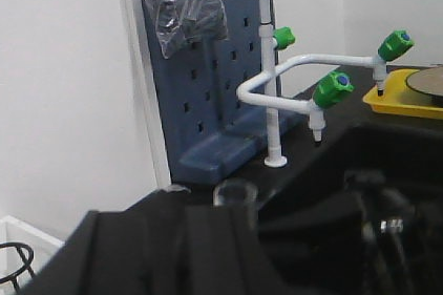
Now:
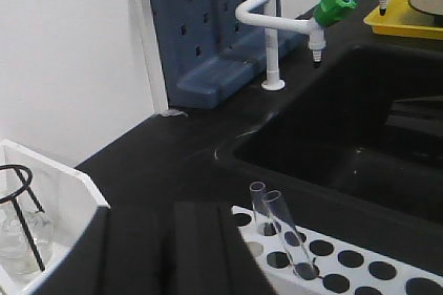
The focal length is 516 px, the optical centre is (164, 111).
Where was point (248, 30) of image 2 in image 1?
[249, 108]
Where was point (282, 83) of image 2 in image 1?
[284, 160]
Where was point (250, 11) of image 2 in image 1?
[251, 90]
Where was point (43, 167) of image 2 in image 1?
[44, 245]
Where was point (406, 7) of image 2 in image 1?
[404, 87]
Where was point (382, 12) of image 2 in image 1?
[380, 92]
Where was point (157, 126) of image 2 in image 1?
[160, 202]
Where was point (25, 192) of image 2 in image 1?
[26, 272]
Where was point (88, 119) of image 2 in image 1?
[91, 195]
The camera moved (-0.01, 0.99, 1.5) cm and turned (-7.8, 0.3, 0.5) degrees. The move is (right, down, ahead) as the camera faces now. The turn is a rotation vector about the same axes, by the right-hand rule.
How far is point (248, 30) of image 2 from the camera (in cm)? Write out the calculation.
Match in image 1: (249, 108)
Lens distortion: small
Without the rotation = (249, 108) rotated by (7.8, -0.3, -0.5) degrees = (247, 37)
Parallax in y = 37 - 30 = 7 px, too small to triangulate
Estimated depth: about 114.9 cm
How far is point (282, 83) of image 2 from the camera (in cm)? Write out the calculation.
Match in image 1: (284, 160)
Lens distortion: small
Without the rotation = (284, 160) rotated by (7.8, -0.3, -0.5) degrees = (281, 89)
Parallax in y = 89 - 83 = 6 px, too small to triangulate
Estimated depth: about 102.6 cm
